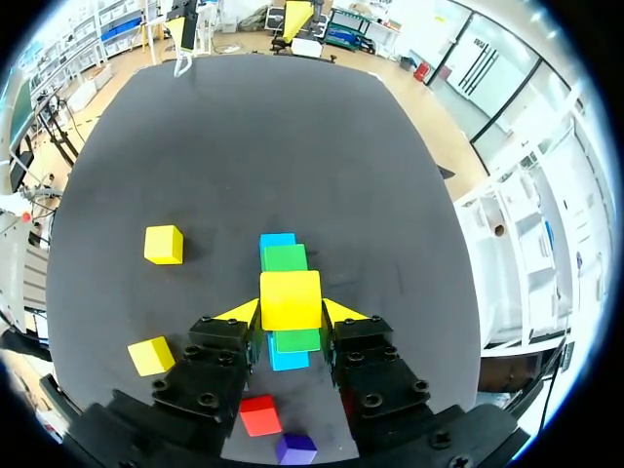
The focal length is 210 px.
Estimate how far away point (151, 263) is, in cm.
17.0
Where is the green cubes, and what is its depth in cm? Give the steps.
Pixel: (285, 257)
Endpoints: (262, 259), (305, 257)
Size in pixels = √((305 - 262)² + (259 - 257)²) = 43 px
Physical size ≈ 3.0 cm
Distance from the camera = focal length × physical size / size in pixels = 210 × 3.0 / 43 = 14.7 cm
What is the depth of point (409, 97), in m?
2.168
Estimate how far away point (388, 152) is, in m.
0.305
